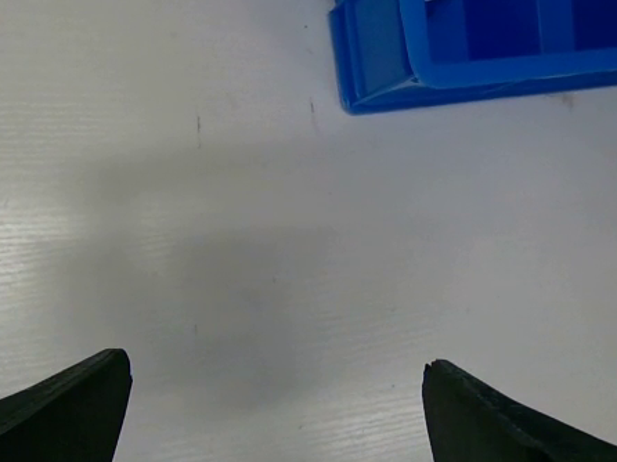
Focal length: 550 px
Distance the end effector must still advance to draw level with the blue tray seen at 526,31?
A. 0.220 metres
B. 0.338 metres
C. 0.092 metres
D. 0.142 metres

A

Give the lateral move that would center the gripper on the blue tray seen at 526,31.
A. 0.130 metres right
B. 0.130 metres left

A

